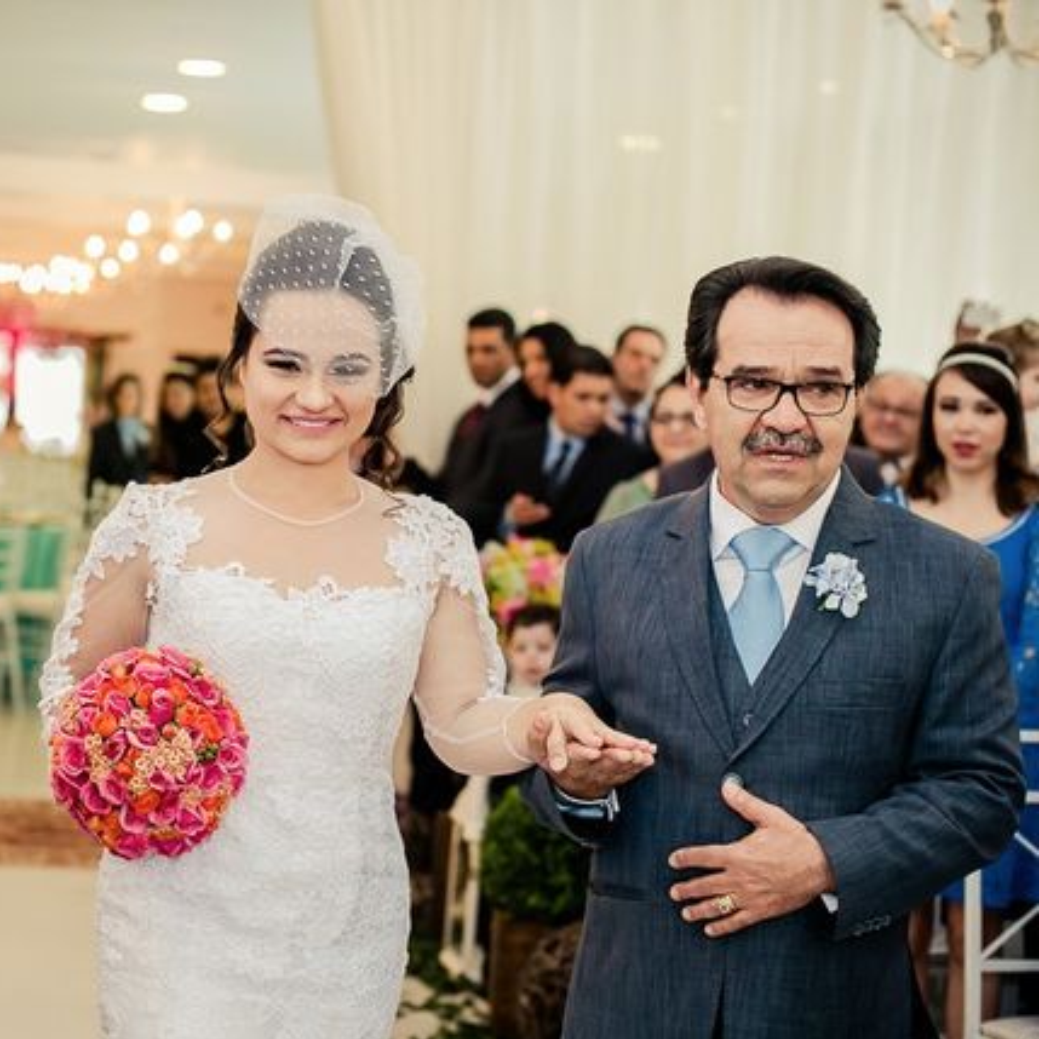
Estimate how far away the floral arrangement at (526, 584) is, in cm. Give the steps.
Endpoints: (503, 542), (503, 627)
Real span ≈ 25.6 cm
Span in pixels = 627 − 542 = 85 px
Focal length ≈ 2310 px
Depth = focal length × real span / span in pixels = 2310 × 25.6 / 85 = 695.7 cm
